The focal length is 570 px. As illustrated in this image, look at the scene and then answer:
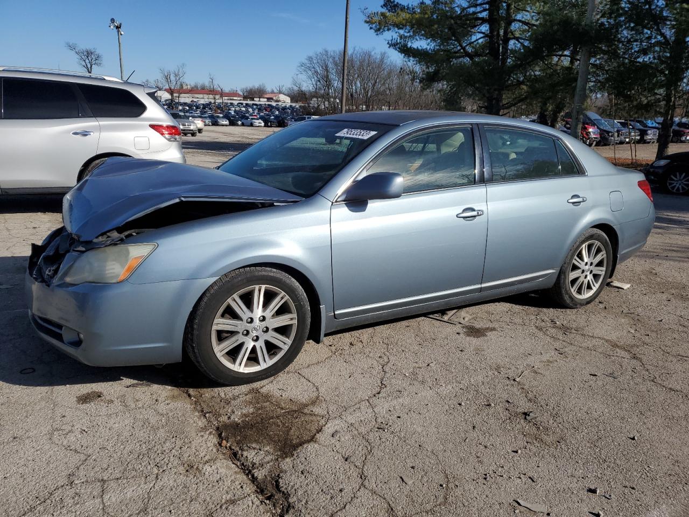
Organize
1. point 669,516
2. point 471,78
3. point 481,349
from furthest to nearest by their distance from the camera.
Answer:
point 471,78
point 481,349
point 669,516

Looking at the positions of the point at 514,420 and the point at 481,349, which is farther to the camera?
the point at 481,349

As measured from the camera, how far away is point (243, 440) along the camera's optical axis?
9.30 feet

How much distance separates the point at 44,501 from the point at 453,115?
350 cm

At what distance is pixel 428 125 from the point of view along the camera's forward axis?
405cm

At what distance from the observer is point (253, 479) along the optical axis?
8.32 feet

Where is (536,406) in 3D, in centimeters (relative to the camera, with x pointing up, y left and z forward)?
(-85, -110, 329)

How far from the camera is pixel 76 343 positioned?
3092 mm

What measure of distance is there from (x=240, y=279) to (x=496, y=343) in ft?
6.55

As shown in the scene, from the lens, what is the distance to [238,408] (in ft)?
10.3

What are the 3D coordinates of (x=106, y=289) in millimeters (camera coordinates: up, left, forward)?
(-160, 1225, 2961)

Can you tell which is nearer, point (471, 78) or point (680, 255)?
point (680, 255)

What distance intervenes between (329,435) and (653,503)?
149cm

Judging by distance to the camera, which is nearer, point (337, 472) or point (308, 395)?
point (337, 472)

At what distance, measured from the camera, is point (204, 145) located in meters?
24.3

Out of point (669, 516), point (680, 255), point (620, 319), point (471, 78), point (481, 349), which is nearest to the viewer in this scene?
point (669, 516)

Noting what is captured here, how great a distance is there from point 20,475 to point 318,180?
2.28 meters

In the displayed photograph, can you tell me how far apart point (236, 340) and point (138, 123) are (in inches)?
212

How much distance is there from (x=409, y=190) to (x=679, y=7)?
14.5 meters

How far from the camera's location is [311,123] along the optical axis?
468 centimetres

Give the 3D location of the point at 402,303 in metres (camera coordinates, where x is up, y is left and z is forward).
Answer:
(-0.30, -0.39, 3.88)

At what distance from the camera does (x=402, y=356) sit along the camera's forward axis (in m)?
3.88

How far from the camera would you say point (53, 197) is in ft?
30.3
